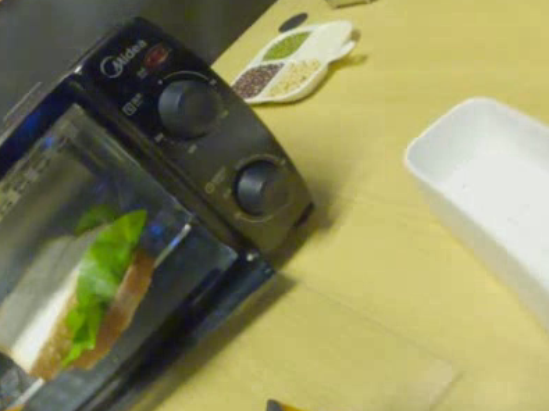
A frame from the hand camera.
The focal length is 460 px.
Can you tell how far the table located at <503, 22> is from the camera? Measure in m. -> That's 0.355 metres.
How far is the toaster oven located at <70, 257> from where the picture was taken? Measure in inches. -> 8.9 inches, roughly.
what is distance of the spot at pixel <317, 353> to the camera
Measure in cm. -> Maybe 24.2 centimetres.
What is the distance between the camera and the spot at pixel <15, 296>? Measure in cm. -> Looks like 21.6 centimetres.
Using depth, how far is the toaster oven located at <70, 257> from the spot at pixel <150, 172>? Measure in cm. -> ~7.0 centimetres
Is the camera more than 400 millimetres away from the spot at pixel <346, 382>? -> no
